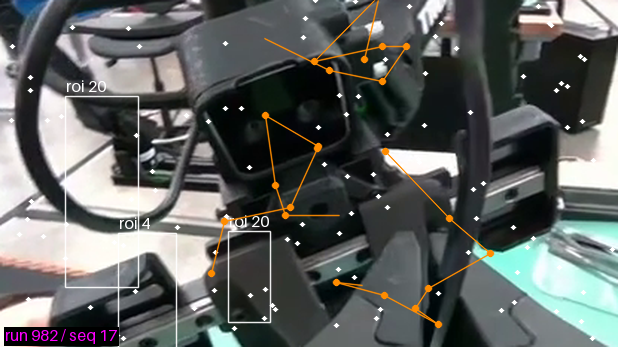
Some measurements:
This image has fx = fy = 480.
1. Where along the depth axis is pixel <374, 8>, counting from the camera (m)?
0.338 m
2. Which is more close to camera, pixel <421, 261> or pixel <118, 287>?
pixel <421, 261>
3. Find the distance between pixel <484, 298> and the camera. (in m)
0.070 m
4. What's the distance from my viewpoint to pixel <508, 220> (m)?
0.192 m
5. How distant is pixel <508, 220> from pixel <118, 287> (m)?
0.151 m
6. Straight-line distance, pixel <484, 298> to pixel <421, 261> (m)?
0.017 m
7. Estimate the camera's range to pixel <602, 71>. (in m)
2.381 m
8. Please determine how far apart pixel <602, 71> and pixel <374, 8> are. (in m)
2.574 m
